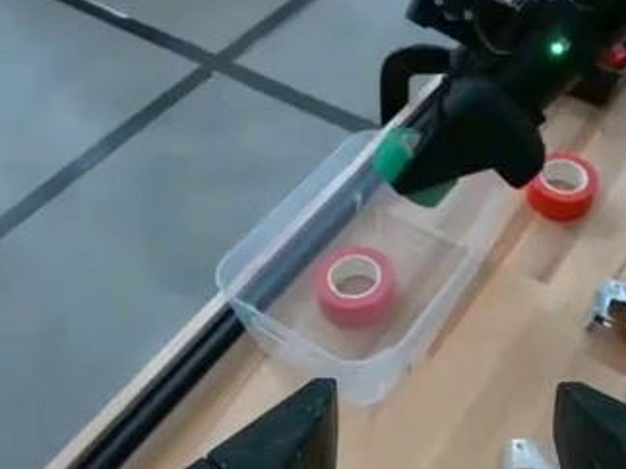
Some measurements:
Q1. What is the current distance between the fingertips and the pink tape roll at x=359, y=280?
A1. 0.41 m.

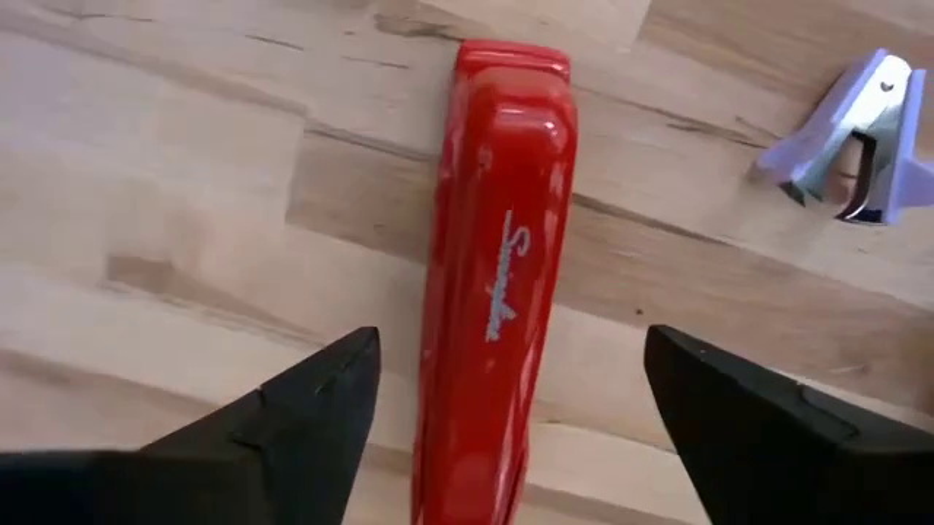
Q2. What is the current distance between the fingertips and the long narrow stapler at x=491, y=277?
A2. 0.02 m.

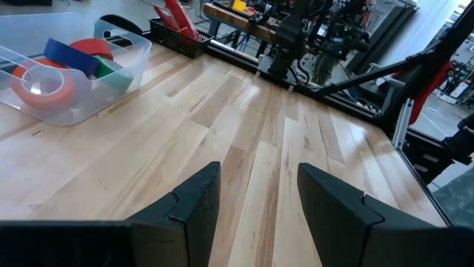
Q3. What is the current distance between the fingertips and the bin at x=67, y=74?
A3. 0.27 m.

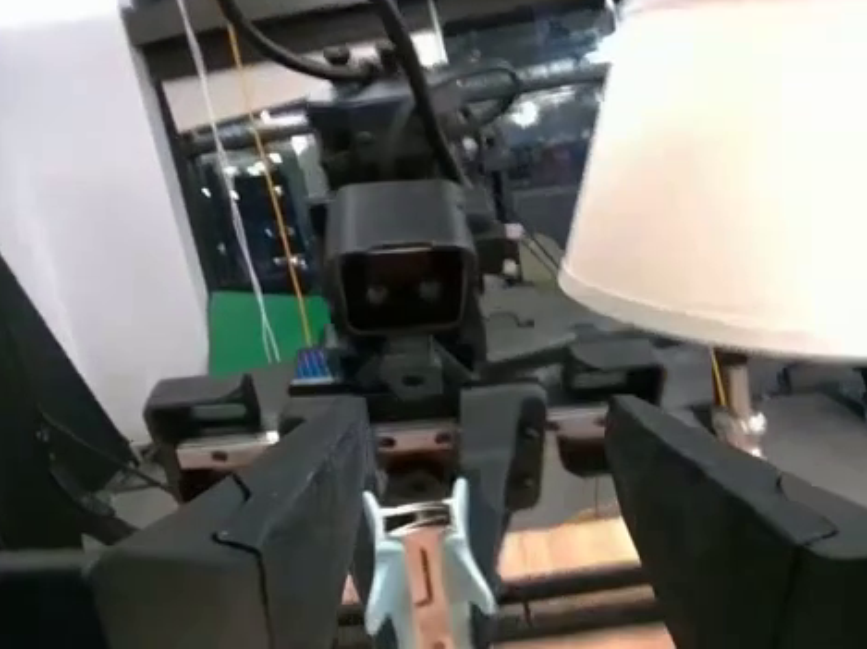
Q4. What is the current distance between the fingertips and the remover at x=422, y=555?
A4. 0.06 m.

